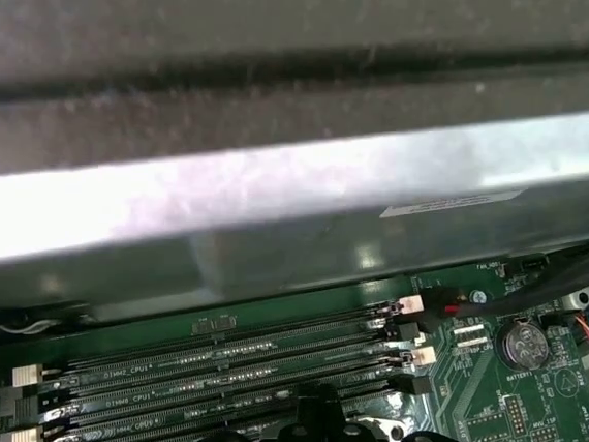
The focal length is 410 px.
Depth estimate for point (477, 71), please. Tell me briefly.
Looks like 3.2 cm.
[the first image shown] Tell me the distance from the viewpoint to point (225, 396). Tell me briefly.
About 15.6 cm.
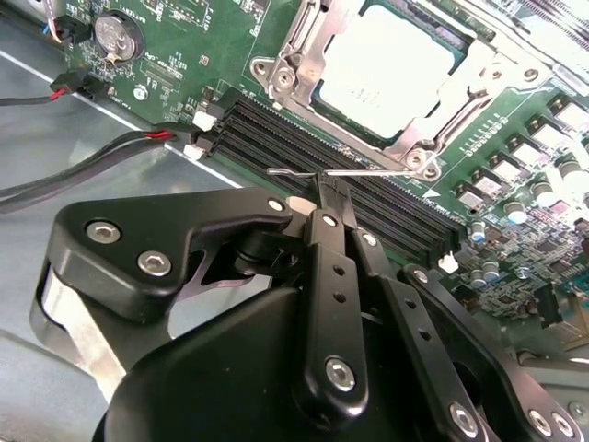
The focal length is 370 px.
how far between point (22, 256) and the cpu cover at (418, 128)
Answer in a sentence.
I get 16.7 cm.
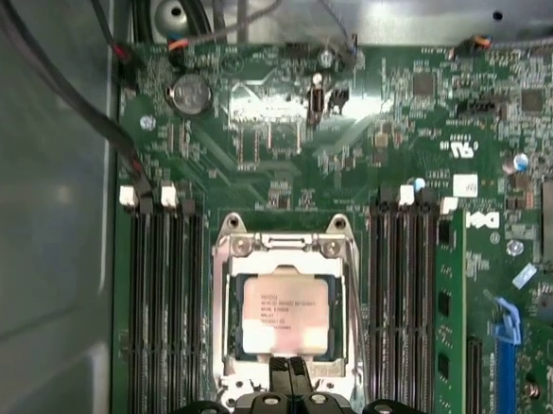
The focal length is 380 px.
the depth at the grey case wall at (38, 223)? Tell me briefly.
Around 13.7 cm.
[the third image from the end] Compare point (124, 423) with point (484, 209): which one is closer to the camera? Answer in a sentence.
Pretty sure it's point (484, 209).
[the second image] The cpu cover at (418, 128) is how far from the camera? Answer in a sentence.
I'd estimate 15.5 cm.
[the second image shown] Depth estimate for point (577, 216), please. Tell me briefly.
17.0 cm, roughly.
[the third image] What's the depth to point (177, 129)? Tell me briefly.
19.9 cm, roughly.
